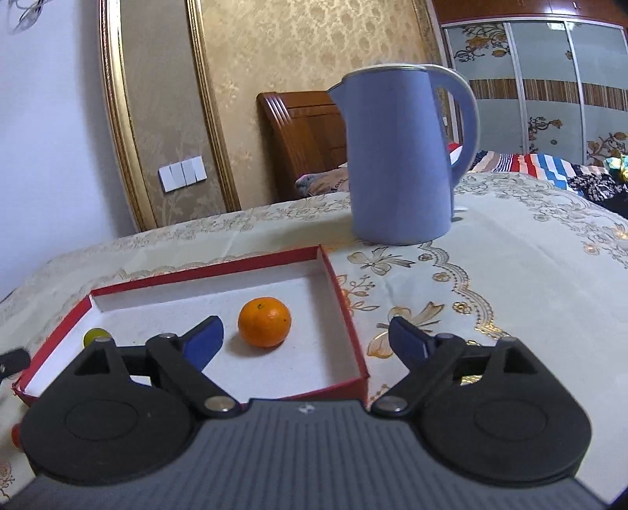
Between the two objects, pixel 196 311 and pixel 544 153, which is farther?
pixel 544 153

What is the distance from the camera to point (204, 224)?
0.61m

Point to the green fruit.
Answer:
[95,336]

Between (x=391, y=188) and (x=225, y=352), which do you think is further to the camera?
(x=391, y=188)

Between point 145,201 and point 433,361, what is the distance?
1.02 meters

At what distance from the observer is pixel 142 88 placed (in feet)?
2.59

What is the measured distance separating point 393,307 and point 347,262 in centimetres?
10.4

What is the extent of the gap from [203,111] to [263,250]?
82.6cm

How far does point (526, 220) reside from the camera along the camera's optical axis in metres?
0.35

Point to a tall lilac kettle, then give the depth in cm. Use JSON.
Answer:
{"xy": [400, 157], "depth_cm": 33.1}

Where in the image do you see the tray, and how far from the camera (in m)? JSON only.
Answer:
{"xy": [204, 271], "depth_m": 0.317}

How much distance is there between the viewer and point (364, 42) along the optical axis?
1.55 m

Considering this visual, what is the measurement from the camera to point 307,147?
1243 millimetres

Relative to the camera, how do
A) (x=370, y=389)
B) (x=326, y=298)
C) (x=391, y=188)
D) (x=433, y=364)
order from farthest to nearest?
1. (x=391, y=188)
2. (x=326, y=298)
3. (x=370, y=389)
4. (x=433, y=364)

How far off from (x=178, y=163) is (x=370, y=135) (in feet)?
2.71

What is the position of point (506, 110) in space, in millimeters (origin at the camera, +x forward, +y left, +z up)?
(2397, -2211, 1544)

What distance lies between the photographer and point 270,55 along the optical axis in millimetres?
1151

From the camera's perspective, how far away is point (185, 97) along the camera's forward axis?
2.973ft

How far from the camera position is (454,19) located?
2.20m

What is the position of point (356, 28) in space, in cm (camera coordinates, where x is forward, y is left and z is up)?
(147.8, -31.9, 143.0)
